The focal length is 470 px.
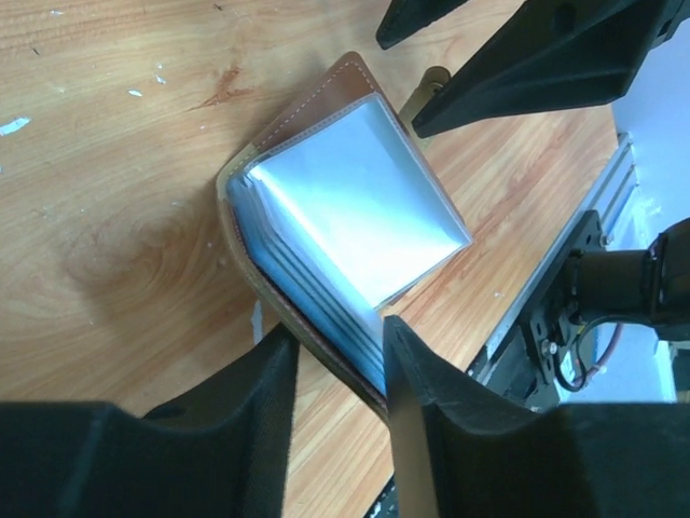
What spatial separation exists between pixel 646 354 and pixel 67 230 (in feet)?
2.342

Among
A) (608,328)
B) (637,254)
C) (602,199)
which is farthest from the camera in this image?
(602,199)

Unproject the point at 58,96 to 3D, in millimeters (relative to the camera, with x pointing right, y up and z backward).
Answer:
(-85, 48, -138)

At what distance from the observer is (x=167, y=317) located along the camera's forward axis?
0.160 metres

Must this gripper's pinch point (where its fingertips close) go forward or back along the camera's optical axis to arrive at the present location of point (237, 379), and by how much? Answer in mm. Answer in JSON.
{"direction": "back", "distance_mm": 58}

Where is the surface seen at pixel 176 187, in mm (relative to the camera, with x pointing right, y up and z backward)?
(-59, 25, -164)

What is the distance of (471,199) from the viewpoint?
0.309 meters

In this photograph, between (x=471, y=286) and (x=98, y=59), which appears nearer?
(x=98, y=59)

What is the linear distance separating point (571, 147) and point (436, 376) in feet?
1.407

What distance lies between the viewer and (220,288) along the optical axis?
0.175 metres

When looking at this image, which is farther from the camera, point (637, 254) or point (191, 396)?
point (637, 254)

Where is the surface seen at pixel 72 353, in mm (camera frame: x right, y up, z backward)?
(-82, -28, -139)

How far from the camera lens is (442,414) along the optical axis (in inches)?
2.70

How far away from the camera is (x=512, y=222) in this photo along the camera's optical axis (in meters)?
0.350

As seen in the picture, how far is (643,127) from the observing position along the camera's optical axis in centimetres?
60.4

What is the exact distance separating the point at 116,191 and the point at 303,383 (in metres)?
0.107

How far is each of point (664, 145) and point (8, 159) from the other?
704 millimetres

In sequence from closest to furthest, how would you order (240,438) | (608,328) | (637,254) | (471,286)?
(240,438), (471,286), (637,254), (608,328)

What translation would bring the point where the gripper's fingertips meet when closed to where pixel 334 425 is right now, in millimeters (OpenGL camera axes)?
(-5, -57, -65)

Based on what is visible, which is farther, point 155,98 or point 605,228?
point 605,228

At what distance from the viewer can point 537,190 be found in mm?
385

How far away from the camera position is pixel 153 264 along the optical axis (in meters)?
0.157

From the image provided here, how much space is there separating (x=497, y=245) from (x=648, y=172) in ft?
1.434

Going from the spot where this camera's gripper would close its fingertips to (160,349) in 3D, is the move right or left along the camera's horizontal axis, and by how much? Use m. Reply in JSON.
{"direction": "left", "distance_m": 0.063}

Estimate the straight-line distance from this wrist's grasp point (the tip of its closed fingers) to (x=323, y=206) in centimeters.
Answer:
4.1

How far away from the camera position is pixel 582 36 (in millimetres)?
155

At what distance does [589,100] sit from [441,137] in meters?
0.111
